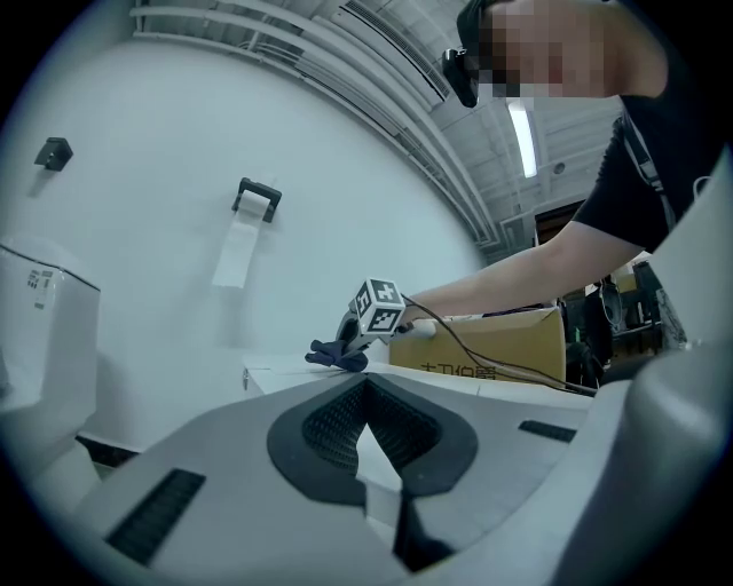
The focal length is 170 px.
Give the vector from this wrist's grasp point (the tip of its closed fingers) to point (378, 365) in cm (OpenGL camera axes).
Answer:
(3.0, -18.0, -40.3)

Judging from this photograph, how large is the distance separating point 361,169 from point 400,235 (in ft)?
1.87

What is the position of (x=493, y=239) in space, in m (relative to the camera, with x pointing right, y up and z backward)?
(2.580, 1.050, -2.990)

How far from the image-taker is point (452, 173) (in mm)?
1866

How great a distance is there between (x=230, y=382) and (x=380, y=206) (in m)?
1.30

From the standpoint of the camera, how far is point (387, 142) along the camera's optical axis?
1.50 metres

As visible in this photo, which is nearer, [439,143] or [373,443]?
[373,443]

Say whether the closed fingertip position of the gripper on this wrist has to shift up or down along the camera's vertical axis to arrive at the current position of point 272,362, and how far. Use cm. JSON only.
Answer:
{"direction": "down", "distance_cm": 12.9}

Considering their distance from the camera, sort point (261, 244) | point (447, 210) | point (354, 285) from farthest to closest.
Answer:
point (447, 210), point (354, 285), point (261, 244)

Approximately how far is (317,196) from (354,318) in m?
0.77

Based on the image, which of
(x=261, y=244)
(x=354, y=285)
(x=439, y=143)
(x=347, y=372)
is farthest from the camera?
(x=439, y=143)

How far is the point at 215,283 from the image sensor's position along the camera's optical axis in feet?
1.50

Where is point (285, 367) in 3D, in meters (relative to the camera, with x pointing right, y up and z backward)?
(-0.189, -0.180, -0.364)

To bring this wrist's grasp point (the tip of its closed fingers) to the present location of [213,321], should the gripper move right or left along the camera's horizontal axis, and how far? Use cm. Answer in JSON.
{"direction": "left", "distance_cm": 52.9}

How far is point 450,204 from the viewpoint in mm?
2332

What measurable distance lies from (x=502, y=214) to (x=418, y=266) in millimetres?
2621

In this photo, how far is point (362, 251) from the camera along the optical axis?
0.98 metres

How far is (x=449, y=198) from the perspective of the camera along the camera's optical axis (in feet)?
6.99

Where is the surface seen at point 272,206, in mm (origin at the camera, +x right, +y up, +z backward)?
(-390, 351, -622)

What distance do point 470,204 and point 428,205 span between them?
1.04m

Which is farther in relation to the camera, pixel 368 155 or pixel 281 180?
pixel 368 155

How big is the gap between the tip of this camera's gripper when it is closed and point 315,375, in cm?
28.6

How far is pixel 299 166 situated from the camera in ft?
2.58

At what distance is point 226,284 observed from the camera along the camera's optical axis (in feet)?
1.58

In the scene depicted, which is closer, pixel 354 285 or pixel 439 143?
pixel 354 285

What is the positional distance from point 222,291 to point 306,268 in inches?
13.83

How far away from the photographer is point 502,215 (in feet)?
8.31
